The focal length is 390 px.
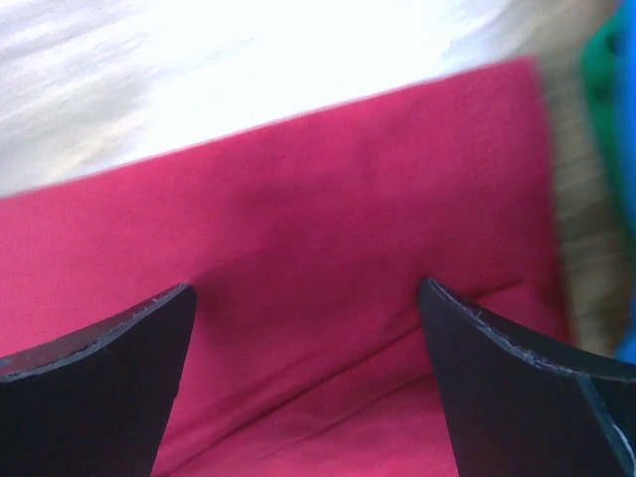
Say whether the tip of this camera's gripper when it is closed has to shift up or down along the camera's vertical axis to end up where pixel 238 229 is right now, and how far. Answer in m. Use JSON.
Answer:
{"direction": "up", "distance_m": 0.024}

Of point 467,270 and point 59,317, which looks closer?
point 467,270

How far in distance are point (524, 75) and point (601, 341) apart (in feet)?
0.35

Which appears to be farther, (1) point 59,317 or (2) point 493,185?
(1) point 59,317

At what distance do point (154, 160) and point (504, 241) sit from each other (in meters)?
0.14

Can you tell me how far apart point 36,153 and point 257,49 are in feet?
0.34

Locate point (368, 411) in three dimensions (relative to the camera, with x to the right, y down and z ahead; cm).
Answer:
(1.9, 6.9, 15.7)

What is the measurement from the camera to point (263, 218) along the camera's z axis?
0.15 meters

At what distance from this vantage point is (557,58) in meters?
0.14

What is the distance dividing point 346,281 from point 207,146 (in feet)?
0.25

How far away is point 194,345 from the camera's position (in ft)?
0.53

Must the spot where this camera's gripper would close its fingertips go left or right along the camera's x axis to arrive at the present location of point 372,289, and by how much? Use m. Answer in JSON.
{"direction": "right", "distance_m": 0.025}

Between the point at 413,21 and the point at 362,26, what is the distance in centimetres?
1.9

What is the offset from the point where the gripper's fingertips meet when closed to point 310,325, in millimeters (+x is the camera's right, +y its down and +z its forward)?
(2, 13, 3)

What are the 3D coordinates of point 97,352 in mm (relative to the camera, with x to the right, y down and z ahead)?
(-48, 24, 85)

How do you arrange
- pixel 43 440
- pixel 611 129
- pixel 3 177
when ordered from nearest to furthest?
pixel 43 440, pixel 611 129, pixel 3 177

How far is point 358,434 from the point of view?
0.16 meters

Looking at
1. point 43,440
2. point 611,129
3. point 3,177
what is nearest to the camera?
point 43,440

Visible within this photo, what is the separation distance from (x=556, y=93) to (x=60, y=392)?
173 millimetres

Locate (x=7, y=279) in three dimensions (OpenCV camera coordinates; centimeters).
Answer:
(-13.6, 1.7, 16.9)

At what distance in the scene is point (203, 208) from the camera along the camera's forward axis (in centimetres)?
15.8

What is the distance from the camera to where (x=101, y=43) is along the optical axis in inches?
6.02

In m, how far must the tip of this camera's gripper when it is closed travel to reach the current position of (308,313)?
0.009

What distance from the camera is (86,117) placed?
158 millimetres

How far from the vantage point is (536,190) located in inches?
5.61

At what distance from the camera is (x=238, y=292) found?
0.518 ft

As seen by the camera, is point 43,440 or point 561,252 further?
point 561,252
